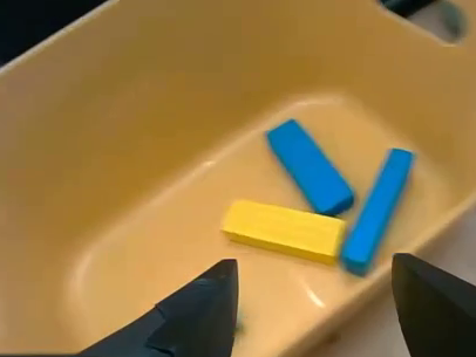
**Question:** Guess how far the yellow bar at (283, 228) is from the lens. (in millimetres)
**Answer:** about 228 millimetres

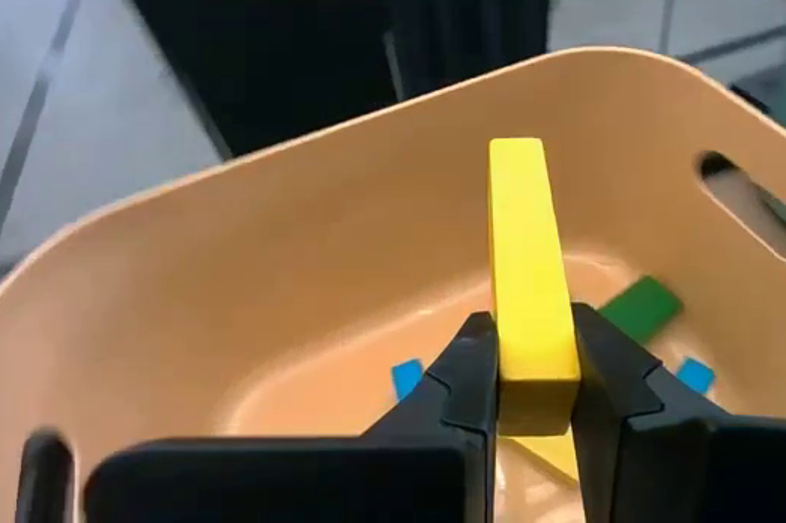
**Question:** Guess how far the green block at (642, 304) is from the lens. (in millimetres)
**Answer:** about 244 millimetres

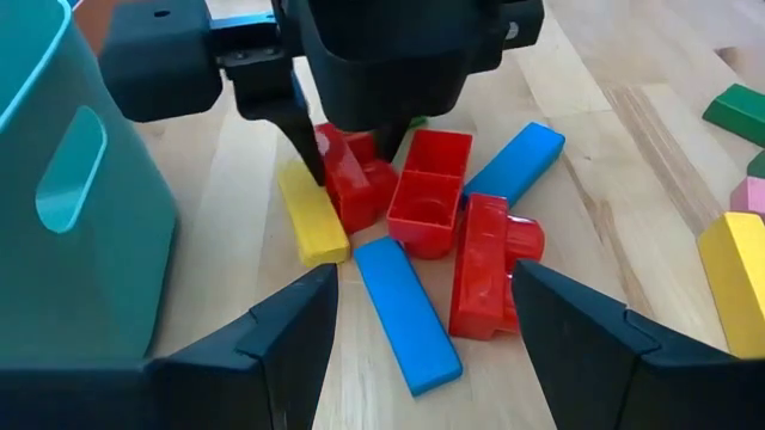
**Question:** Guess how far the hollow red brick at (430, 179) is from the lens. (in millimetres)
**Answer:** about 192 millimetres

